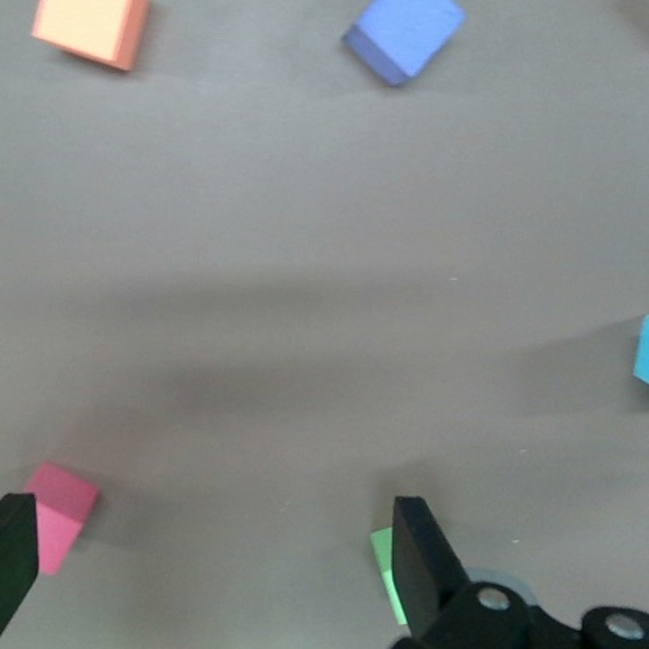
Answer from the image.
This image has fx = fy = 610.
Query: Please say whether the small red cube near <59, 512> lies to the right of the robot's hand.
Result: No.
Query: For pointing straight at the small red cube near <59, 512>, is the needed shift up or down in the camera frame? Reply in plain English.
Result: Nudge it down.
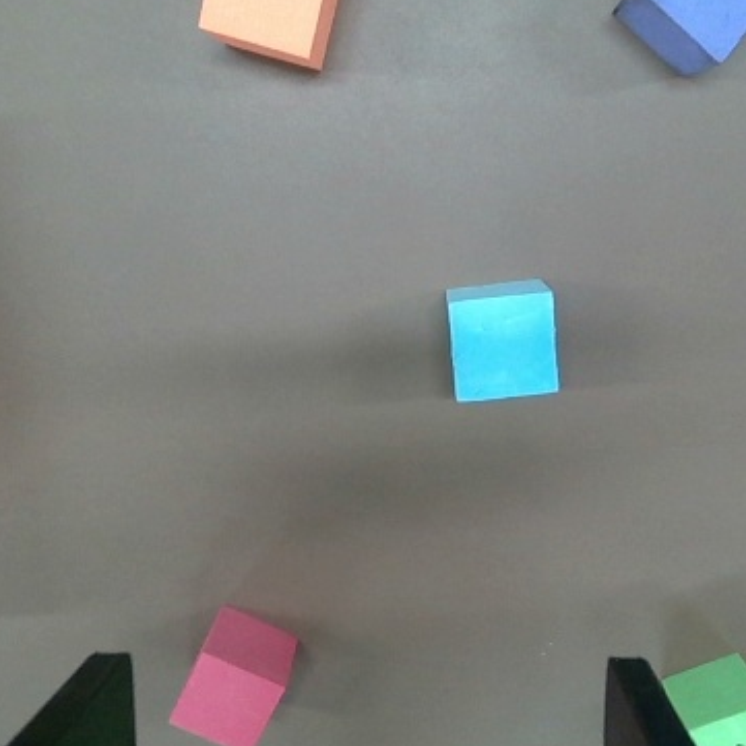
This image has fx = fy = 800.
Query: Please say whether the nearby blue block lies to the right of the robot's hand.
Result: Yes.
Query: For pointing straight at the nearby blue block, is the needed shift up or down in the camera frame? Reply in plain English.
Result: Nudge it up.
